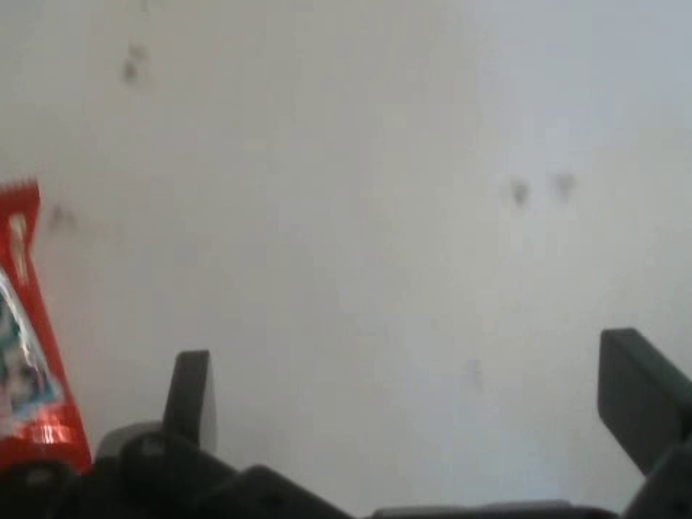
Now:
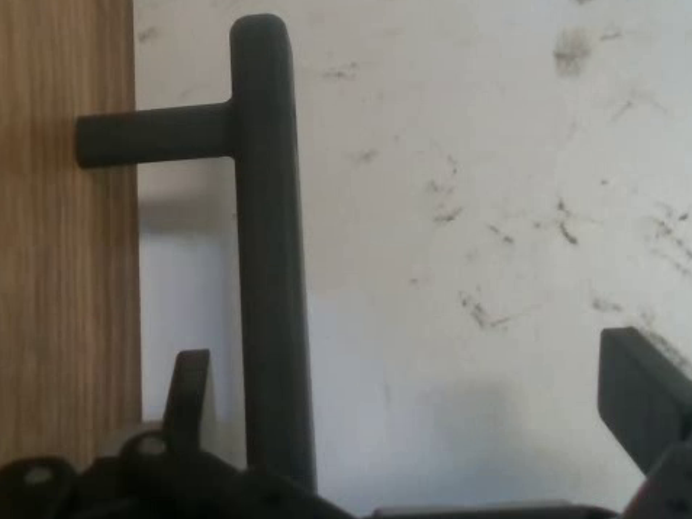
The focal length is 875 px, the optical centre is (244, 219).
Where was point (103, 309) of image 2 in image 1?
out of view
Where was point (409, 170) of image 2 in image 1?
out of view
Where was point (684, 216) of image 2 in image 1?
out of view
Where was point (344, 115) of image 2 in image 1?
out of view
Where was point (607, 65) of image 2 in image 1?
out of view
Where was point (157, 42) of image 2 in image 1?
out of view
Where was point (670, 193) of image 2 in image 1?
out of view
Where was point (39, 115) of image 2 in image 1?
out of view
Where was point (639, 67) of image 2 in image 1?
out of view
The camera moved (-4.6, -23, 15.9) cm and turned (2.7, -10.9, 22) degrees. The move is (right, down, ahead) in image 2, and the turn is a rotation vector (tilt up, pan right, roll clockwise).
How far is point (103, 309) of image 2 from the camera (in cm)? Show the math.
Match in image 1: out of view, so can't triangulate
Estimated depth ≈ 23.5 cm
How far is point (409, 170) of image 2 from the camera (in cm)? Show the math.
Match in image 1: out of view, so can't triangulate
Estimated depth ≈ 27.3 cm
